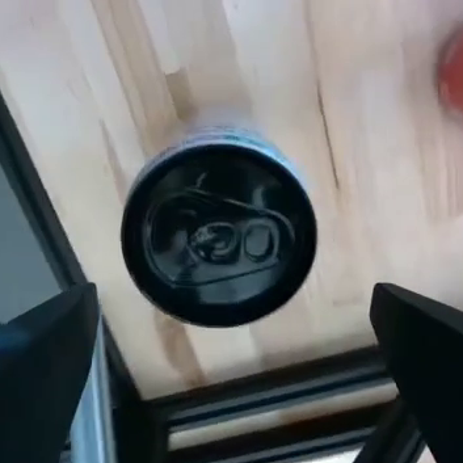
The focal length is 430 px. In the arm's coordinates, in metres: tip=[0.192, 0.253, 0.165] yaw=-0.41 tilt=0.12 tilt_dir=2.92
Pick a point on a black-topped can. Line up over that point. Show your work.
Black-topped can: at (218, 232)
Where the gripper would land: (248, 282)
Offset right in the image ≈ -0.009 m
Offset up in the image ≈ 0.015 m
Image right, in the arm's axes = (cos(yaw), sin(yaw)) = (cos(-0.41), sin(-0.41)) = (0.917, -0.399)
Image up, in the arm's axes = (-sin(yaw), cos(yaw)) = (0.399, 0.917)
Move = offset right × image right + offset up × image up = -0.009 × (0.917, -0.399) + 0.015 × (0.399, 0.917) = (-0.002, 0.017) m
Target = tip + move = (0.192, 0.253) + (-0.002, 0.017) = (0.190, 0.270) m
Length of the move = √((-0.002)² + 0.017²) = 0.017 m
Lined up before the move (within 0.02 m)? 0.017 < 0.02, so yes
